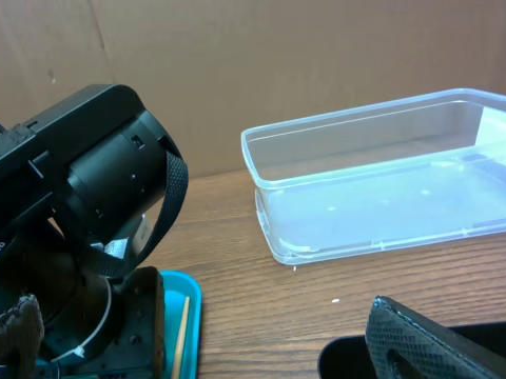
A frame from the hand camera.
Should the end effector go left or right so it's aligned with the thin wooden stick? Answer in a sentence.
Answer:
From the hand's current position, the thin wooden stick is to the left.
